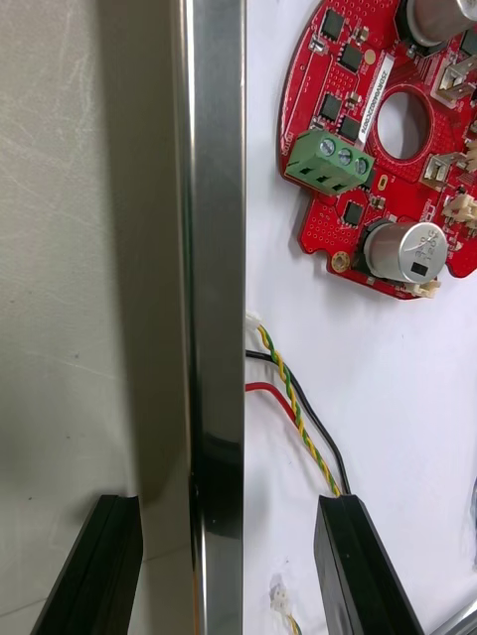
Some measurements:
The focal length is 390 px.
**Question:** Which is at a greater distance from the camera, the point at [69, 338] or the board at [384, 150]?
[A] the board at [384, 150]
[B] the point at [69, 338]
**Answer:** [A] the board at [384, 150]

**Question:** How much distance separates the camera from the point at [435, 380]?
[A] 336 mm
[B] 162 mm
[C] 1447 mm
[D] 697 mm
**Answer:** [B] 162 mm

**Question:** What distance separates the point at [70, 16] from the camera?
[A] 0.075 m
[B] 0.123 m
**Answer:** [A] 0.075 m

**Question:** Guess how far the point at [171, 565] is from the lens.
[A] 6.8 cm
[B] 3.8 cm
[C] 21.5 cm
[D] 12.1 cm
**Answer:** [D] 12.1 cm

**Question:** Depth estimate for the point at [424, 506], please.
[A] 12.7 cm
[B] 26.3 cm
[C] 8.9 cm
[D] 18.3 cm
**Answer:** [D] 18.3 cm

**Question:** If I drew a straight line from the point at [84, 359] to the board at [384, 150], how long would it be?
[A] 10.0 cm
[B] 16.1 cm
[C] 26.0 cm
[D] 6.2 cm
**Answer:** [A] 10.0 cm

